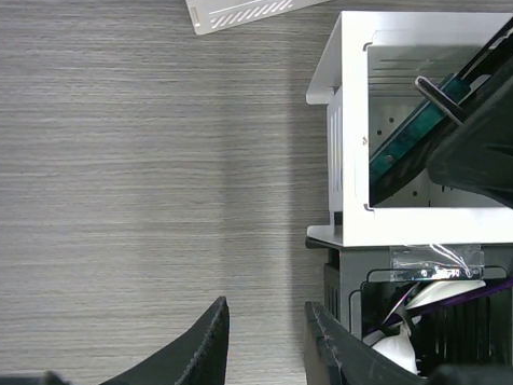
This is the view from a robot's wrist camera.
> What's the remaining forward stroke to the white spoon at [403, 347] in millimetres? Answer in a sentence.
Projected onto the approach axis, the distance from the fingertips to the white spoon at [403, 347] comes to 20 millimeters.
> Is the white spoon at [403, 347] to the gripper's left or to its right? Answer in a sentence.
The white spoon at [403, 347] is positioned to the gripper's right.
